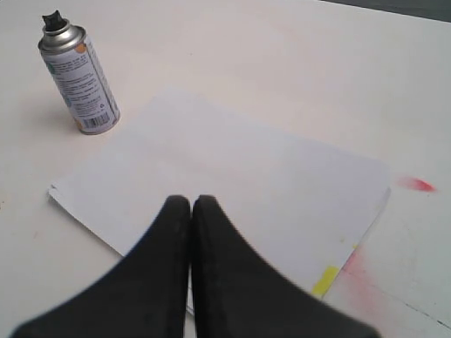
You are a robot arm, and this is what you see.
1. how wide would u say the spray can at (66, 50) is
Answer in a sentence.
The estimated width of the spray can at (66, 50) is 56 mm.
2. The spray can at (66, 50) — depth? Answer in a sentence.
The camera sees the spray can at (66, 50) at a depth of 482 mm.
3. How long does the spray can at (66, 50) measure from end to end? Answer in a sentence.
The actual length of the spray can at (66, 50) is close to 167 mm.
